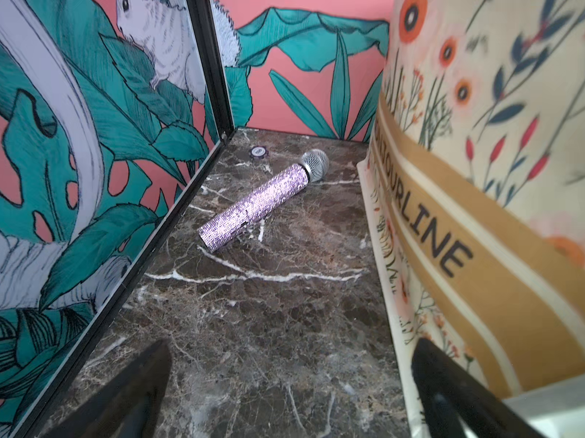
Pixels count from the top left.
### From the camera, how far is the canvas bag at (515, 189)?
5.2 inches

### Depth of the surface at (498, 147) from the viewer?
5.3 inches

### Okay, the surface at (298, 78) versus the surface at (302, 396): which one's closer to the camera?
the surface at (302, 396)

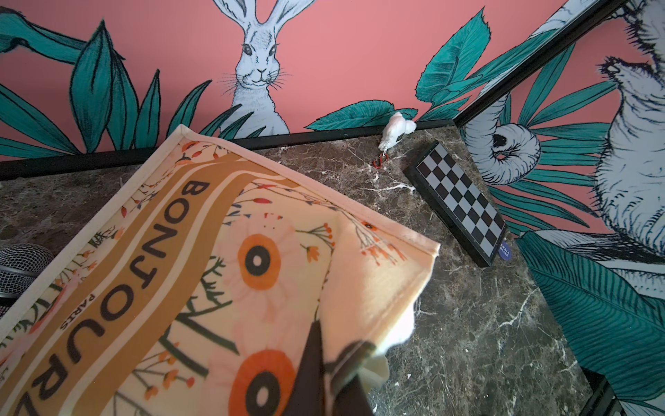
### From the camera, how far is the surface at (90, 188)?
13.2 inches

### Depth of the white plush charm at (397, 131) from the viewer?
20.8 inches

### Okay, the surface at (105, 185) versus the surface at (474, 213): which one's closer to the camera?
the surface at (105, 185)

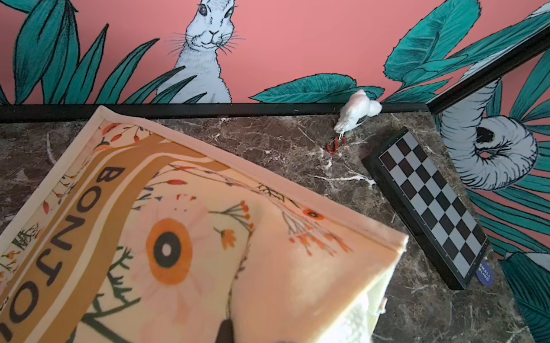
### From the camera, how far is the surface at (468, 103)?
31.0 inches

### Depth of the surface at (461, 41) from the viewer?
23.9 inches

### Okay, the surface at (374, 140) versus the surface at (3, 72): which one's closer to the camera?
the surface at (3, 72)

